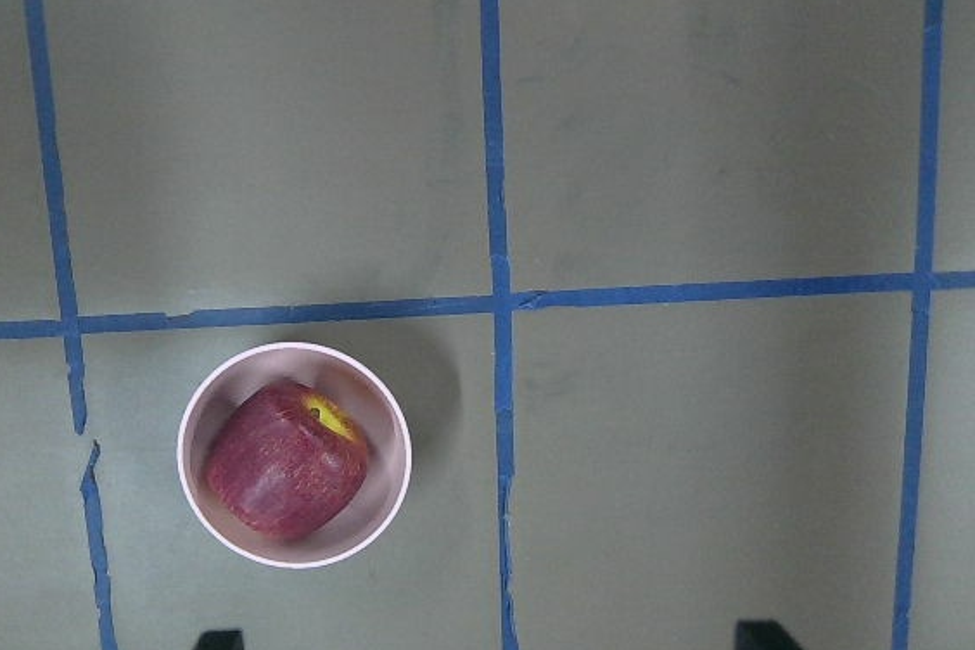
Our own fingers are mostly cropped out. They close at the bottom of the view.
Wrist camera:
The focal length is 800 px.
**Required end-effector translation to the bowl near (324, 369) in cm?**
7.0 cm left, 2.1 cm up and 28.1 cm forward.

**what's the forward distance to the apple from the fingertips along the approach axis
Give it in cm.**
About 24.7 cm along the axis.

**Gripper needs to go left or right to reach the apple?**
Going by the photo, left.

